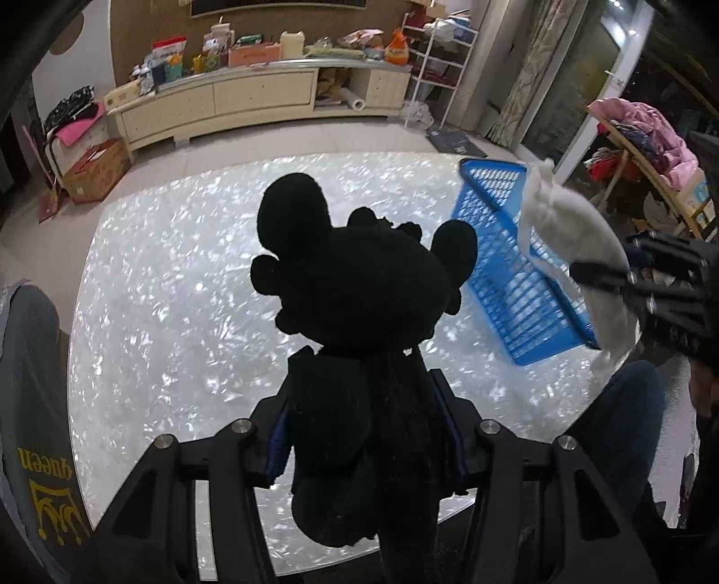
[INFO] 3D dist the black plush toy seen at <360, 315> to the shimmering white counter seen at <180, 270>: 32 centimetres
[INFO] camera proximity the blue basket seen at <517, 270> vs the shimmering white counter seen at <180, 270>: the blue basket
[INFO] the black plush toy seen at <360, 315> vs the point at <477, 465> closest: the point at <477, 465>
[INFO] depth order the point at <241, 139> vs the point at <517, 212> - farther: the point at <241, 139>
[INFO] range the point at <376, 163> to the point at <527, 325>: 40 centimetres
